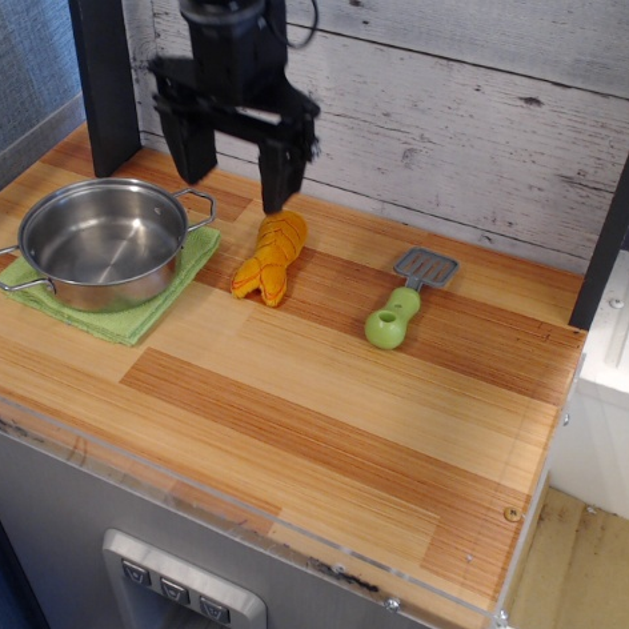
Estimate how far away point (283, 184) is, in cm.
42.3
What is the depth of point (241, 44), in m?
0.39
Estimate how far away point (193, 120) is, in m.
0.44
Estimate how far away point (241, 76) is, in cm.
39.6
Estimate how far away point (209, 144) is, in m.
0.47
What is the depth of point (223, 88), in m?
0.40
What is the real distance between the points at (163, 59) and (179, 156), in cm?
5.2
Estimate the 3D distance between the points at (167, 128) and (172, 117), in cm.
1.0
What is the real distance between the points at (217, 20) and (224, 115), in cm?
6.5
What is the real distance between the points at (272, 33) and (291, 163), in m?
0.06
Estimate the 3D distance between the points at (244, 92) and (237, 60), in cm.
1.9
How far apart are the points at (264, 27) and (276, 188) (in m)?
0.08
